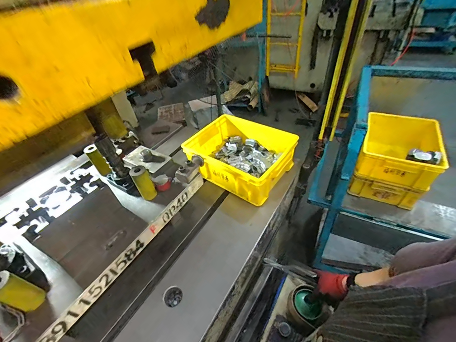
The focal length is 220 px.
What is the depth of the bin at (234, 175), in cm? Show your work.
Edge pixels: (199, 130), (283, 175)
True span ≈ 34.9 cm
Apparent span = sqrt((283 - 199)^2 + (175 - 130)^2) = 95 px
Distance = focal length * true span / apparent span = 220 * 34.9 / 95 = 80.8 cm
